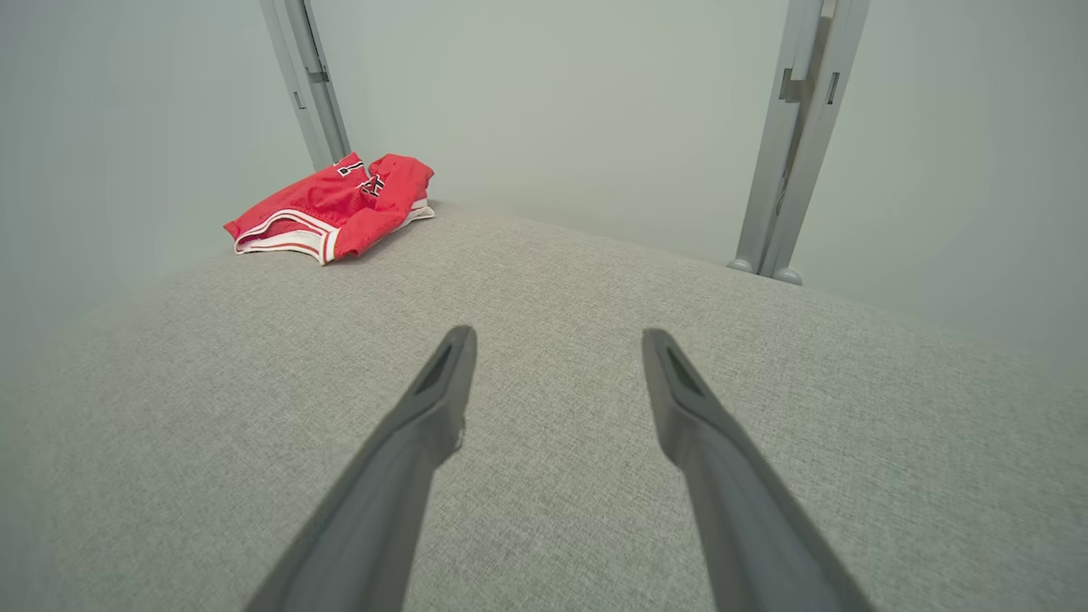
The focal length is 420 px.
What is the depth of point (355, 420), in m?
0.245
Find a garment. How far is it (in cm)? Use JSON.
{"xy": [327, 208], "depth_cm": 47.8}
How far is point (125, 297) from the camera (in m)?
0.399
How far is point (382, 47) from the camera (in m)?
0.843
